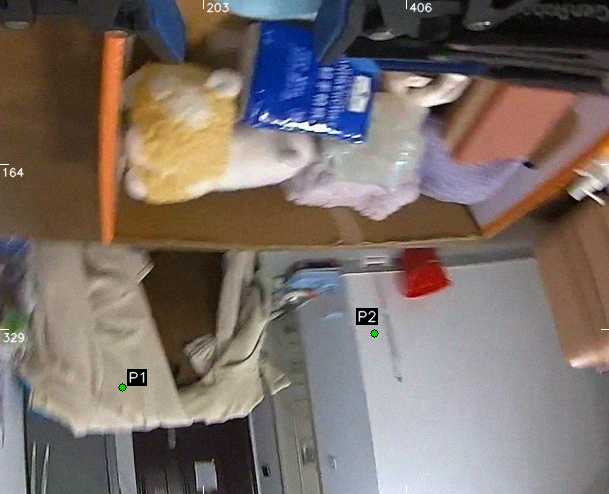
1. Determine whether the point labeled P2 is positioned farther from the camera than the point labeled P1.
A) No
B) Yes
B
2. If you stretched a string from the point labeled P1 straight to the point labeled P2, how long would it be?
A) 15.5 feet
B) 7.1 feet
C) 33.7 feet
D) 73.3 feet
B
